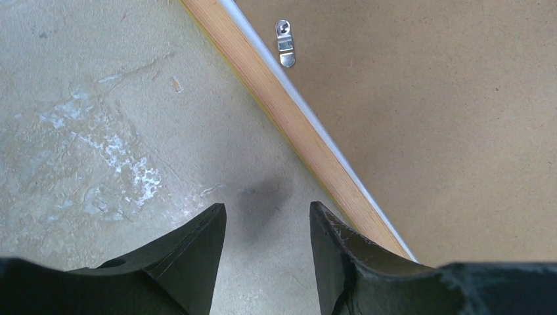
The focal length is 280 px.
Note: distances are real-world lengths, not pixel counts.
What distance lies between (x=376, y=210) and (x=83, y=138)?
180mm

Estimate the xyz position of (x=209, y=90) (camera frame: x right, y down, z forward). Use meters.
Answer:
(-0.042, -0.040, 0.162)

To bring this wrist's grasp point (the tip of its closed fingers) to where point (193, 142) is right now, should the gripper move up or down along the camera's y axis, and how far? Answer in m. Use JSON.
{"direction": "up", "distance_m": 0.036}

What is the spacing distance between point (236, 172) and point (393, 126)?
10.1cm

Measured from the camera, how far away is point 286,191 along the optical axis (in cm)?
17.4

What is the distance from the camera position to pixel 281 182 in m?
0.173

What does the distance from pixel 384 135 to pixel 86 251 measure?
0.194 metres

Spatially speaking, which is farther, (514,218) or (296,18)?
(514,218)

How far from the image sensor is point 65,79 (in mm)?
154

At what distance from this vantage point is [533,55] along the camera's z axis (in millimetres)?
178

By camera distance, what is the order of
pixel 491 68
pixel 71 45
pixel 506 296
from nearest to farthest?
pixel 506 296
pixel 71 45
pixel 491 68

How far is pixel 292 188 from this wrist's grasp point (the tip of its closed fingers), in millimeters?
30

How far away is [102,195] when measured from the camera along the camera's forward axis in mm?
163

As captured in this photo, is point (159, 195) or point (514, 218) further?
point (514, 218)

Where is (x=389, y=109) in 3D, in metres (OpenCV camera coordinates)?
(0.066, -0.031, 0.174)

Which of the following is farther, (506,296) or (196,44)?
(196,44)

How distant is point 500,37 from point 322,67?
0.379 feet

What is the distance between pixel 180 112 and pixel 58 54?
7.1 cm

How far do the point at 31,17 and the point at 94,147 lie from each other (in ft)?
0.244

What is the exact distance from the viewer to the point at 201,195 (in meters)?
0.169

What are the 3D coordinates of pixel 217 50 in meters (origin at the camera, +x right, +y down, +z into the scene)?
(-0.037, -0.063, 0.160)

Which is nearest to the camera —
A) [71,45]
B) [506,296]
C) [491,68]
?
[506,296]

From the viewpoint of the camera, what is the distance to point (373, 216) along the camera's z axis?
179 mm

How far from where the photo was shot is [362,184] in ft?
0.587

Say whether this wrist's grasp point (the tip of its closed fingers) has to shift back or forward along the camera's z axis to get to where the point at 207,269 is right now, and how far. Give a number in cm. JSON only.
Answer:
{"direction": "back", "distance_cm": 4.3}

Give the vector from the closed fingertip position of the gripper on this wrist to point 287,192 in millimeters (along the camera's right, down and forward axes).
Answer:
(11, -5, 26)

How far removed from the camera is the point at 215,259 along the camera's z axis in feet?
0.396
